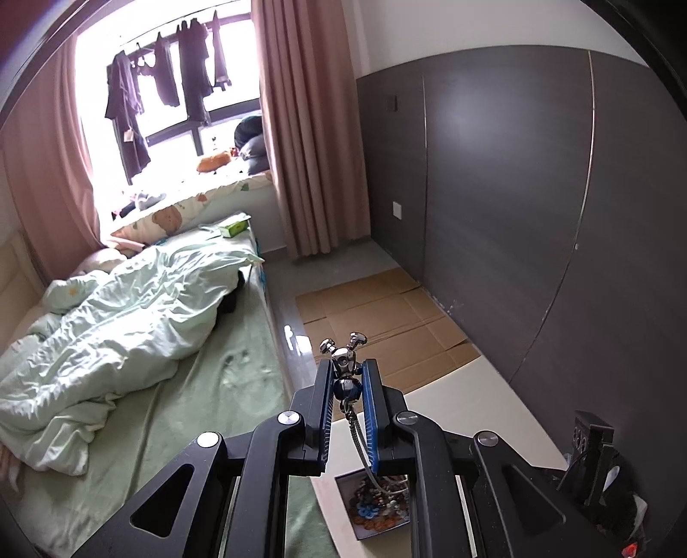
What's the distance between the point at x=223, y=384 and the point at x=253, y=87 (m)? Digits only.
2.364
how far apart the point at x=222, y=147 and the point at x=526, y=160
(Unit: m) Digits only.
2.338
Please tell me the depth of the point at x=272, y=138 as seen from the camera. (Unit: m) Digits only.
1.220
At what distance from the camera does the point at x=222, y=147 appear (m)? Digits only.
1.912
